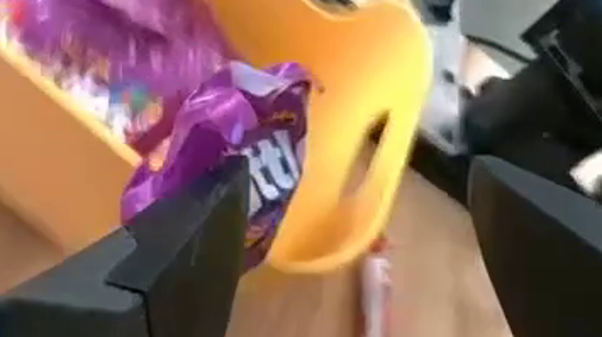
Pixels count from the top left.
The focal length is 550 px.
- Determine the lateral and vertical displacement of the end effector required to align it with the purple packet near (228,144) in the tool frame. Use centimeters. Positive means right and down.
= -2.6, -1.2
